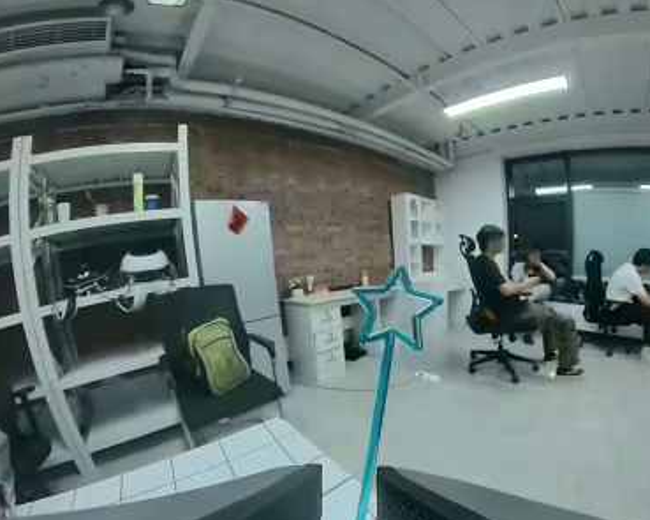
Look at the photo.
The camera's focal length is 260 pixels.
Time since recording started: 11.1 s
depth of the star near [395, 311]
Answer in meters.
2.77 m
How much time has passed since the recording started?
11.1 s
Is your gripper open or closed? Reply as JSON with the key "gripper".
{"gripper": "open"}
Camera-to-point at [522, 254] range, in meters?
3.24 m
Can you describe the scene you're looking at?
I see an indoor workspace with a brick wall, metal shelving, a pale fridge-like cabinet and a white desk. Several people are seated on the right side near a dark-framed window. A star-shaped wand stands in the foreground, near two dark pieces at the bottom edge of my view.
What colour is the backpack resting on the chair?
The backpack is yellow-green.
